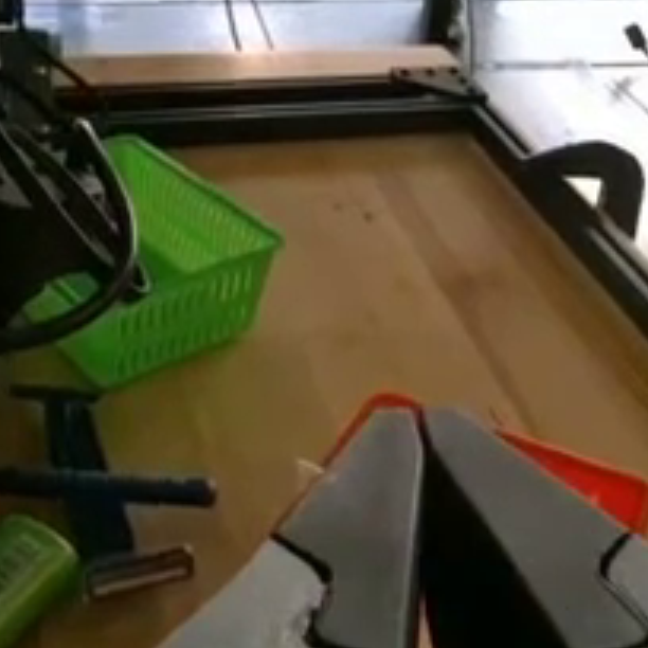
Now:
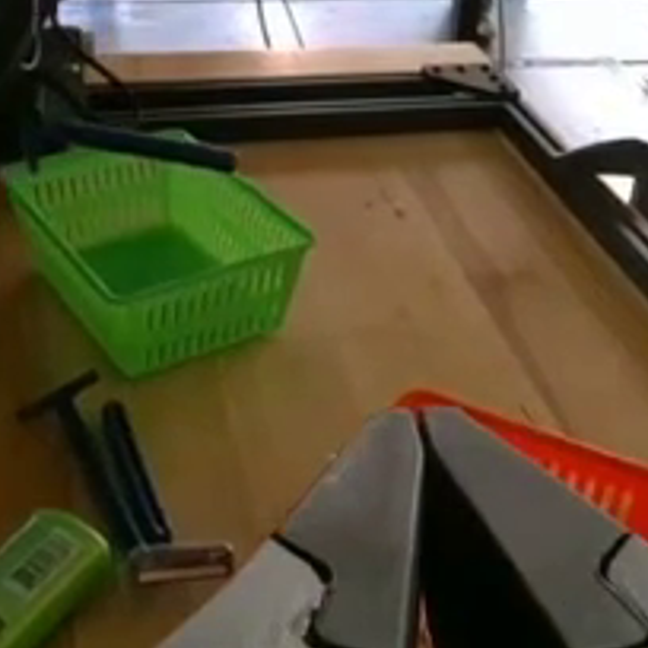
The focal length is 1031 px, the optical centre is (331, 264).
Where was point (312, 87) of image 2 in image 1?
[281, 90]
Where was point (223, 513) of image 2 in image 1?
[190, 519]
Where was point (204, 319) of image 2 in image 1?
[172, 323]
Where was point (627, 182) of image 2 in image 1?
[595, 185]
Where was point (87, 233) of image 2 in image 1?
hidden
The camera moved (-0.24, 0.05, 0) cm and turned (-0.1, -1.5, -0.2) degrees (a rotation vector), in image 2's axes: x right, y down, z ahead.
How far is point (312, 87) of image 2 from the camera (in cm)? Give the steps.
In image 1: (281, 90)
Lens distortion: small
With the camera's turn undone = (281, 90) rotated by (0.1, 1.5, 0.2) degrees = (309, 88)
Shift in x = 309 − 312 = -3 px, too small to triangulate
Estimated depth ≈ 78.8 cm
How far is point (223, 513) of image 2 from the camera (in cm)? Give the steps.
In image 1: (190, 519)
Lens distortion: small
With the camera's turn undone = (190, 519) rotated by (0.1, 1.5, 0.2) degrees = (217, 516)
Shift in x = 217 − 223 = -6 px, too small to triangulate
Estimated depth ≈ 42.3 cm
